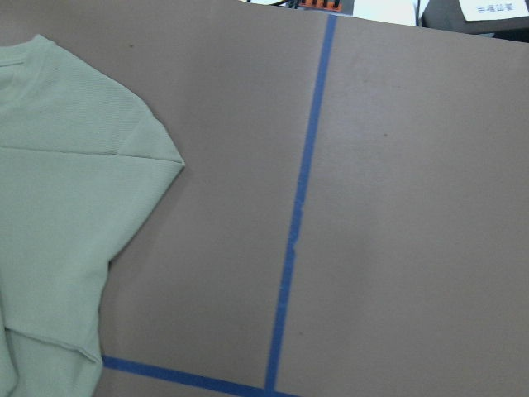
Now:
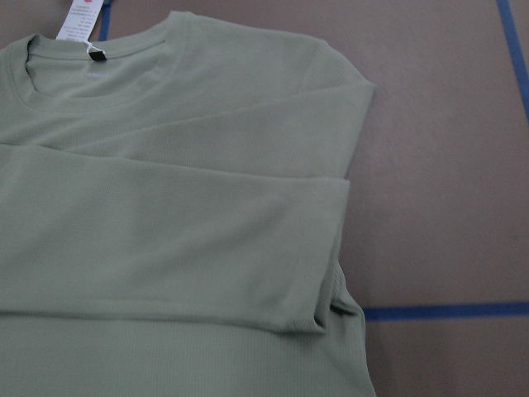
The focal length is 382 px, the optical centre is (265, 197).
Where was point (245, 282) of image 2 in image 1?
[18, 309]
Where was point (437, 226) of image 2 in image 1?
[183, 301]
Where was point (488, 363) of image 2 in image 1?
out of view
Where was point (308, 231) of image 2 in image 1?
[83, 279]
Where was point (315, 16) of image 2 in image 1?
[159, 81]
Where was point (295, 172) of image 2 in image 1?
[91, 224]
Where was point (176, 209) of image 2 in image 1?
out of view
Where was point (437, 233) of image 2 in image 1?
[181, 307]
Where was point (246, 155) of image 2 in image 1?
[56, 197]
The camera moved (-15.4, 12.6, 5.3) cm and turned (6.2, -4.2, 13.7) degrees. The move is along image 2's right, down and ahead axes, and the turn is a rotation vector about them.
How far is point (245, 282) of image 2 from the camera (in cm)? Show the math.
Match in image 1: (18, 309)
Lens distortion: small
Corrected for the turn = (18, 309) rotated by (-6.2, 4.2, -13.7) degrees = (84, 403)
Shift in x = 84 − 245 = -161 px
Pixels from centre = 84 − 265 = -181 px
Depth = (focal length × move right − pixels from centre × move ahead) ÷ shift = (382 × (-15.4) − (-181) × 5.3) ÷ (-161) = (-5882.8 − (-959.3)) ÷ (-161) = -4923.5 ÷ (-161) = 30.6 cm
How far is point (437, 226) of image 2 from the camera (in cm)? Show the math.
Match in image 1: (183, 301)
Lens distortion: small
Corrected for the turn = (183, 301) rotated by (-6.2, 4.2, -13.7) degrees = (242, 359)
Shift in x = 242 − 437 = -195 px
Pixels from centre = 242 − 265 = -23 px
Depth = (focal length × move right − pixels from centre × move ahead) ÷ shift = (382 × (-15.4) − (-23) × 5.3) ÷ (-195) = (-5882.8 − (-121.9)) ÷ (-195) = -5760.9 ÷ (-195) = 29.5 cm
